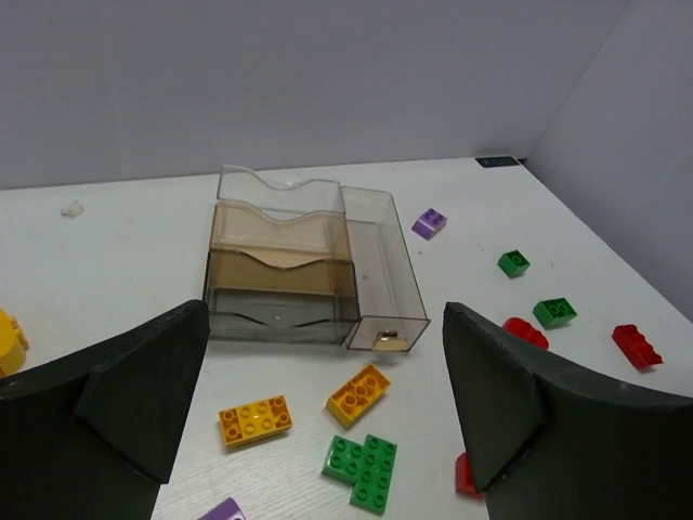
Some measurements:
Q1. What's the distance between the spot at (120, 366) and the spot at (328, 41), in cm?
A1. 56.4 cm

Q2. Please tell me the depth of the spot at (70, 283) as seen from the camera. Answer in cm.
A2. 46.2 cm

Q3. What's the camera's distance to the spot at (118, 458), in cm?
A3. 9.1 cm

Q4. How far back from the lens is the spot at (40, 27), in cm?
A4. 42.3 cm

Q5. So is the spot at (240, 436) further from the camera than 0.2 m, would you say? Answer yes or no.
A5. Yes

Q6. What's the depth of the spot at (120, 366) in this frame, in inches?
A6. 3.6 in

